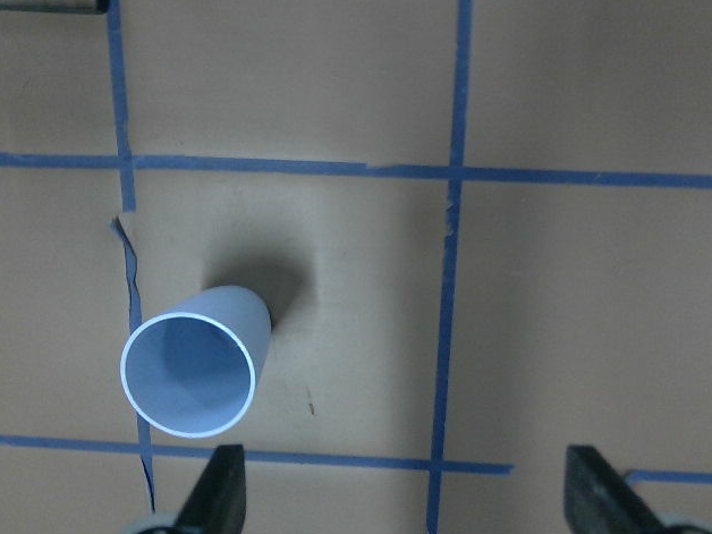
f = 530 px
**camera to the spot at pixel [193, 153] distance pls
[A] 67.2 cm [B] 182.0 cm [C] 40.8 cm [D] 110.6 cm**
[C] 40.8 cm

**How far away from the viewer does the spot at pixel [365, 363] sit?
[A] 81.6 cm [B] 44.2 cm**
[B] 44.2 cm

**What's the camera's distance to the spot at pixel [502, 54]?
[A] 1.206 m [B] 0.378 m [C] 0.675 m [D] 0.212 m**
[B] 0.378 m

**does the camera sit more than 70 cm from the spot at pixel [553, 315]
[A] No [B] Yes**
[A] No

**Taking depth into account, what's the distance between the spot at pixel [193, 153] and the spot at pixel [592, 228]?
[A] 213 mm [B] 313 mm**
[B] 313 mm

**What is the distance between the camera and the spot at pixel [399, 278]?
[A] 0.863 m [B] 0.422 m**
[B] 0.422 m

